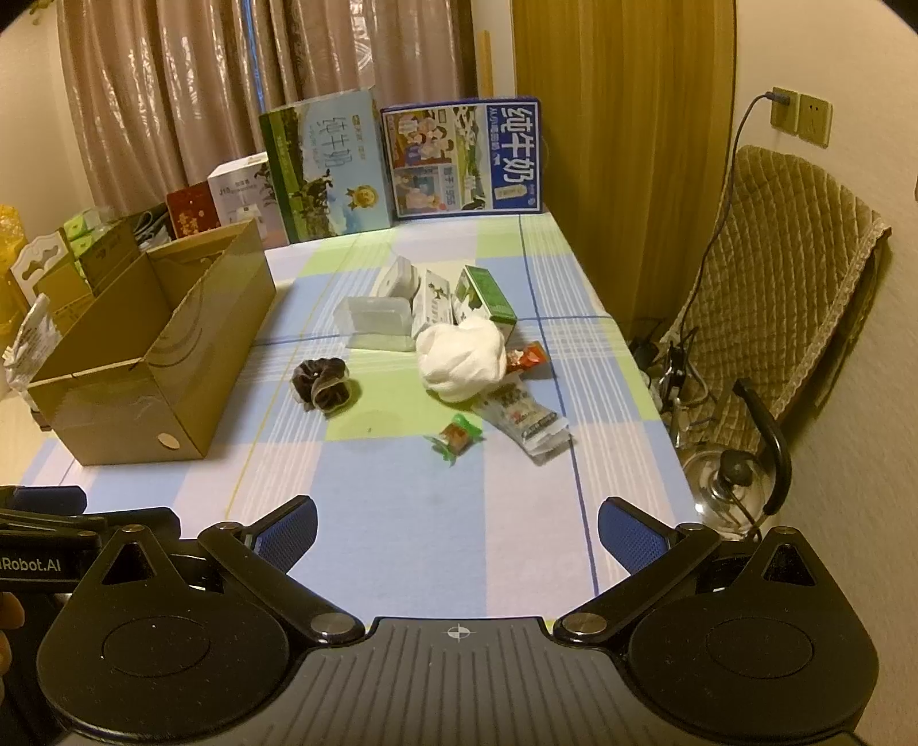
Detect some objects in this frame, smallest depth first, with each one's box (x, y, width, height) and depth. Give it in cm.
- open brown cardboard box: [29, 221, 246, 244], 29.5 cm
- clear plastic snack packet: [472, 371, 98, 92], 36.5 cm
- clear plastic snack packet: [424, 413, 58, 53], 37.3 cm
- white cloth: [417, 316, 90, 87], 37.4 cm
- clear plastic snack packet: [291, 358, 61, 56], 39.0 cm
- red candy wrapper: [507, 341, 42, 32], 41.5 cm
- glass kettle: [679, 378, 113, 162], 42.2 cm
- clear plastic container: [333, 297, 82, 55], 48.5 cm
- clear plastic container: [376, 256, 45, 45], 48.8 cm
- quilted beige chair: [684, 145, 207, 307], 56.2 cm
- blue milk box: [259, 90, 133, 153], 66.1 cm
- blue milk box: [382, 98, 161, 120], 67.8 cm

